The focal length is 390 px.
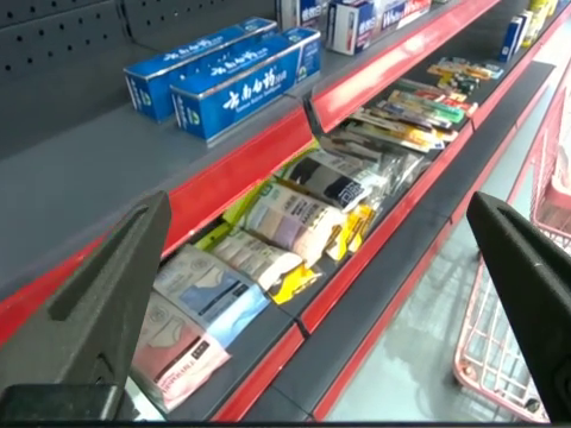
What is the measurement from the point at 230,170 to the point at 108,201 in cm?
10.4

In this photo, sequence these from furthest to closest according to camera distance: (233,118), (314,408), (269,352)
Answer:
1. (314,408)
2. (269,352)
3. (233,118)

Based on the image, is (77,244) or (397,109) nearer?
(77,244)

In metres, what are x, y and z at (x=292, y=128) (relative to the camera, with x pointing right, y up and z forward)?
(0.006, 0.086, 0.401)

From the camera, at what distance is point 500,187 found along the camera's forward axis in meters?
1.710

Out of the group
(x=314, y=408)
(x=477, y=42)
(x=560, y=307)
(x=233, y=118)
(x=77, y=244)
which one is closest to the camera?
(x=560, y=307)

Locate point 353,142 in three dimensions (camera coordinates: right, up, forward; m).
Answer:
(0.177, 0.186, 1.026)

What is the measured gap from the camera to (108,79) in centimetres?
47.1

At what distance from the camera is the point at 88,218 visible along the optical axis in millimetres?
284

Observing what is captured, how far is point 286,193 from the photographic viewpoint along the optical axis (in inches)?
33.45

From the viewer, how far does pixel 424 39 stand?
58.4cm

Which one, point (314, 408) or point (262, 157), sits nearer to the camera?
point (262, 157)

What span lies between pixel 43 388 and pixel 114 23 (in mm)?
600

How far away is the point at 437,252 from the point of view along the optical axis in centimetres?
134.8

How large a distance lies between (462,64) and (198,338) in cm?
132.0

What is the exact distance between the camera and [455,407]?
107.2cm

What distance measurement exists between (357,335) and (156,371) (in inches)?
24.88

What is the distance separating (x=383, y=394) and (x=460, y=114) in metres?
0.849

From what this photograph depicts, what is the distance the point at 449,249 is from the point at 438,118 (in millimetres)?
532

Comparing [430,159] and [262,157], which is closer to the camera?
[262,157]

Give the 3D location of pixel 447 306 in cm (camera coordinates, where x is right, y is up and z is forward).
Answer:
(54.0, -30.8, 129.5)

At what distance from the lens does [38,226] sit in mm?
281

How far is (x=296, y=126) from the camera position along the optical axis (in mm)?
407
